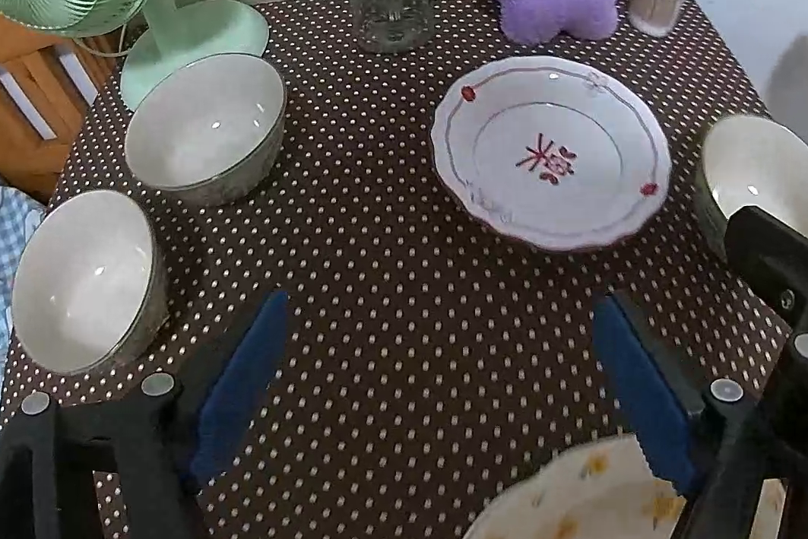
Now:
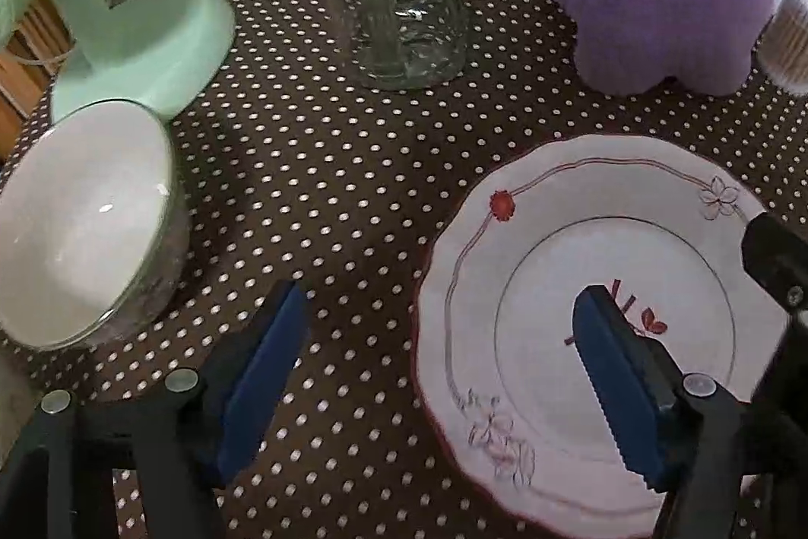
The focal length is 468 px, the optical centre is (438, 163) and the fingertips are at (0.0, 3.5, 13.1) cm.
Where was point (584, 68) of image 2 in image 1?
[508, 31]
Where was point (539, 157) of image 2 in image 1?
[486, 69]
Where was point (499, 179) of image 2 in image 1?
[464, 80]
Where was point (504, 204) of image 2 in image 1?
[469, 93]
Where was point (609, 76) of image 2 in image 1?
[524, 34]
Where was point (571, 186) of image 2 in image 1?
[509, 85]
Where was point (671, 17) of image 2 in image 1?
out of view
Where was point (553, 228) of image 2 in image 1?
[501, 109]
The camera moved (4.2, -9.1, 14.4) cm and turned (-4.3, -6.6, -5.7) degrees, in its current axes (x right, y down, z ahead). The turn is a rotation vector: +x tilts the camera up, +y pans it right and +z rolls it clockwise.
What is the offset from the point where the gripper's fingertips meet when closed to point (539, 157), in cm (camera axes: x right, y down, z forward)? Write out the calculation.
Same point in image 1: (486, 69)
Lens distortion: small
Corrected for the turn = (486, 69) rotated by (4.3, 6.6, 5.7) degrees = (554, 38)
Parallax in y = 38 - 157 = -119 px
Pixels from centre = 38 - 163 = -125 px
Depth = (focal length * move down - pixels from centre * move ahead) / parallax = (468 * (-9.1) - (-125) * 14.4) / (-119) = (-4258.8 - (-1800)) / (-119) = -2458.8 / (-119) = 20.7 cm
Right of the camera = (x - centre x) * depth / focal length = (539 - 438) * 20.7 / 468 = 4.5 cm
Down from the camera = (y - centre y) * depth / focal length = (157 - 163) * 20.7 / 468 = -0.3 cm
Offset = (right, down, depth) - fingertips = (4.5, -0.3, 20.7) - (0.0, 3.5, 13.1) = (4.5, -3.8, 7.6) cm
Between the fingers? no
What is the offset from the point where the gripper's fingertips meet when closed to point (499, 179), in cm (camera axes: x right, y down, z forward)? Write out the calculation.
Same point in image 1: (464, 80)
Lens distortion: small
Corrected for the turn = (464, 80) rotated by (4.3, 6.6, 5.7) degrees = (530, 48)
Parallax in y = 48 - 179 = -131 px
Pixels from centre = 48 - 163 = -115 px
Depth = (focal length * move down - pixels from centre * move ahead) / parallax = (468 * (-9.1) - (-115) * 14.4) / (-131) = (-4258.8 - (-1656)) / (-131) = -2602.8 / (-131) = 19.9 cm
Right of the camera = (x - centre x) * depth / focal length = (499 - 438) * 19.9 / 468 = 2.6 cm
Down from the camera = (y - centre y) * depth / focal length = (179 - 163) * 19.9 / 468 = 0.7 cm
Offset = (right, down, depth) - fingertips = (2.6, 0.7, 19.9) - (0.0, 3.5, 13.1) = (2.6, -2.8, 6.8) cm
Between the fingers? no
